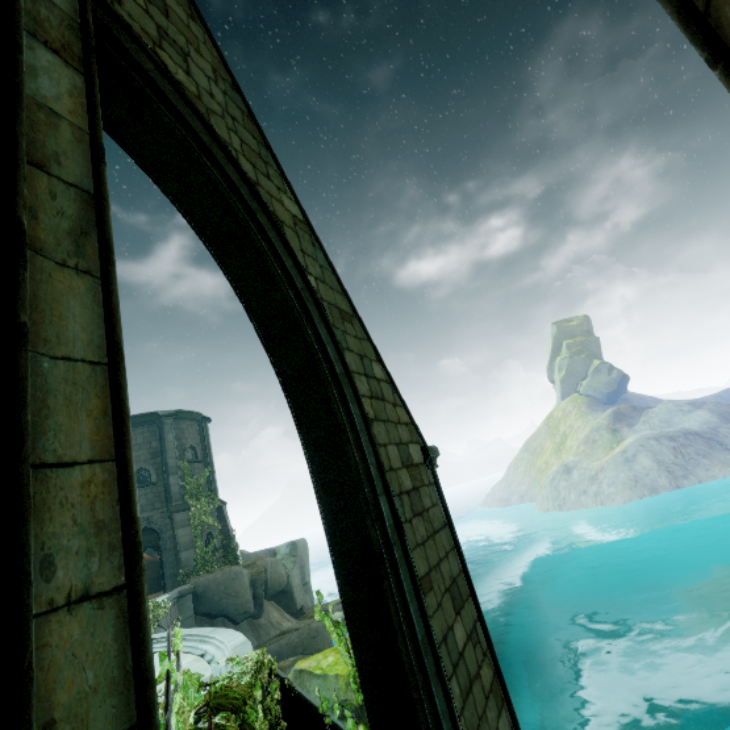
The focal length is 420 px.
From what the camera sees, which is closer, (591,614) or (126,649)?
(126,649)

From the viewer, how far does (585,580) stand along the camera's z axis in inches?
1212

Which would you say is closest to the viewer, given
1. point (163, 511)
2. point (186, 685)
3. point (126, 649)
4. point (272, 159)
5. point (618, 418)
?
point (126, 649)

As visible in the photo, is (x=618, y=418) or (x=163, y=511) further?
(x=618, y=418)

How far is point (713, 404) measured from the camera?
1704 inches

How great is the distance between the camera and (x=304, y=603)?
29177 mm

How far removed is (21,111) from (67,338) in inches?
50.1

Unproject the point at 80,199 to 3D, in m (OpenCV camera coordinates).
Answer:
(-1.58, -0.93, 2.38)

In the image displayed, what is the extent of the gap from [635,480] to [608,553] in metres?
8.17

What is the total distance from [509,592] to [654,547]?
1359cm

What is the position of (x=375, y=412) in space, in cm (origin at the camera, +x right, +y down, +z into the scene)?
(15, 57, 522)

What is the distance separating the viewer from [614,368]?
63028mm

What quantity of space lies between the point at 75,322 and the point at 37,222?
0.53m

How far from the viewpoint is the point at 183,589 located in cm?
1993

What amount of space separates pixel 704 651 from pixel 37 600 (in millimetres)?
32881

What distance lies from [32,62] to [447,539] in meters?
6.14

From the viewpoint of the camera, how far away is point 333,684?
1005cm

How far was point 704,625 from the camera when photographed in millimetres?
24277

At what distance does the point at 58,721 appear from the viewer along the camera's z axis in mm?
1515

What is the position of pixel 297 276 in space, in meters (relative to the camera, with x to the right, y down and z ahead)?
(-0.76, -1.03, 4.85)

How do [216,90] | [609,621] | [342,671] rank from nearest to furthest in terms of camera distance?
1. [216,90]
2. [342,671]
3. [609,621]

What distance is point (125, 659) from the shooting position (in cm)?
176

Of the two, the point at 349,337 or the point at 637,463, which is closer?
the point at 349,337
